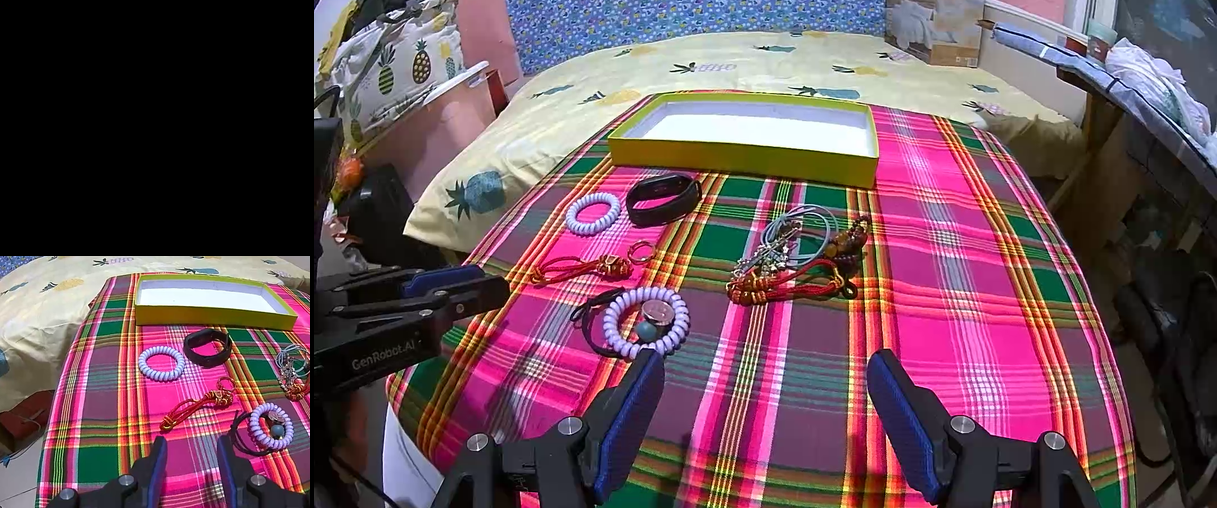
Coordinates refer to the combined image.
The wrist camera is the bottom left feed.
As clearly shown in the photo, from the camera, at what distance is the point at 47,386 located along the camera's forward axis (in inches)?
21.60

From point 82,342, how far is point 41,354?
280 millimetres

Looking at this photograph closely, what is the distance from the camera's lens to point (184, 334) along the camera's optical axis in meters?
0.279

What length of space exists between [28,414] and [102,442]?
656 mm

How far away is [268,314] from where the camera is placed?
27.7 cm

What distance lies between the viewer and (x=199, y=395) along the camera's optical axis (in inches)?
8.16

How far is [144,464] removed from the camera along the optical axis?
0.094 meters

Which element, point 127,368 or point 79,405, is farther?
point 127,368

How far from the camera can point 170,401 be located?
203 mm

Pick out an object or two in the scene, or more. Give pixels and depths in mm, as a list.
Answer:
- yellow box (213, 315): 283 mm
- plaid cloth (194, 492): 141 mm

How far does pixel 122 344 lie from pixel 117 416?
111 millimetres

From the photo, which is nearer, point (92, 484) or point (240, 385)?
point (92, 484)

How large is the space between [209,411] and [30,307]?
0.617 m

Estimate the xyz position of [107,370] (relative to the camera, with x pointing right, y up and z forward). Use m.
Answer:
(-0.057, 0.013, 0.233)

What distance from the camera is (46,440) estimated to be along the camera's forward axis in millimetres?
173

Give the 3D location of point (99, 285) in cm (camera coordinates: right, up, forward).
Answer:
(-19.6, 31.4, 59.8)

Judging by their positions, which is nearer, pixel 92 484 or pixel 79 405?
pixel 92 484

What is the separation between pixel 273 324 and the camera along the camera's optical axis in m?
0.291
